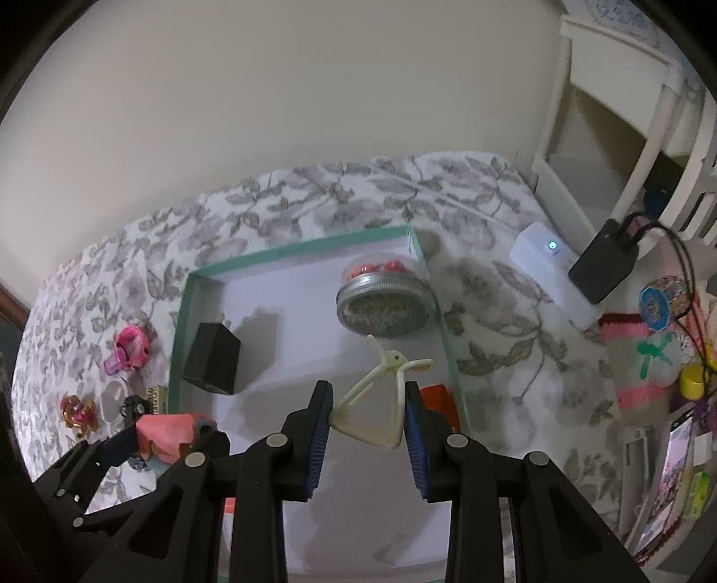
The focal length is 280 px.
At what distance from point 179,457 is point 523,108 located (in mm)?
552

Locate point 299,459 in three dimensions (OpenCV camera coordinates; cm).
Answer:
(-1.9, 4.3, 7.3)

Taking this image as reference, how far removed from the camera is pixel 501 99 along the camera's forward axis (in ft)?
0.89

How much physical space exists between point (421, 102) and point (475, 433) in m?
0.40

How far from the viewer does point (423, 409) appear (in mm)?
96

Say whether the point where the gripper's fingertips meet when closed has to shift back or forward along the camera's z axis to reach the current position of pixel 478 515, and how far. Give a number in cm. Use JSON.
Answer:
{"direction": "back", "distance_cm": 8.2}

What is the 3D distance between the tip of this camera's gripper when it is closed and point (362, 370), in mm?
82

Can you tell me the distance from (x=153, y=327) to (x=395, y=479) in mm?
301

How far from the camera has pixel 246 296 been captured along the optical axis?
255 millimetres

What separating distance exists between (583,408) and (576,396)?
0.01 m

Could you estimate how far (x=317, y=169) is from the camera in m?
0.35

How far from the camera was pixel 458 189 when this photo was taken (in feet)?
1.00

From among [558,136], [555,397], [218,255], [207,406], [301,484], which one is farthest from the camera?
[558,136]

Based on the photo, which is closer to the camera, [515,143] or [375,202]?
[375,202]

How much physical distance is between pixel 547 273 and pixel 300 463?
25.6 centimetres

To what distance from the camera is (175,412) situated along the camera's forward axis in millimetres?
185

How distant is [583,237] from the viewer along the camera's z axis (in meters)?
0.28

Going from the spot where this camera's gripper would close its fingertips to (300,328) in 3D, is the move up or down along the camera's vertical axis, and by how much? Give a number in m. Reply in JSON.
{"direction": "up", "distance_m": 0.026}

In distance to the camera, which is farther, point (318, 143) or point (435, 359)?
point (318, 143)

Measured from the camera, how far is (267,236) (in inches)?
11.53

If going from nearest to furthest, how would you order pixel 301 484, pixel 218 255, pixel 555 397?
pixel 301 484 → pixel 555 397 → pixel 218 255

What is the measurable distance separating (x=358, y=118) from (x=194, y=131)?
24.8 centimetres

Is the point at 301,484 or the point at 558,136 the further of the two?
the point at 558,136

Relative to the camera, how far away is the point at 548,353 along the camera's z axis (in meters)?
0.20

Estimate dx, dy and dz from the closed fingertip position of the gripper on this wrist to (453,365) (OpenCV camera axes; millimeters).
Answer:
(61, -2, 52)

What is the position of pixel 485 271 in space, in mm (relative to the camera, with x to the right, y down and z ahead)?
(118, -43, 246)

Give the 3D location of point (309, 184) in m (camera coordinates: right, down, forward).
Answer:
(-0.071, -0.173, 0.331)
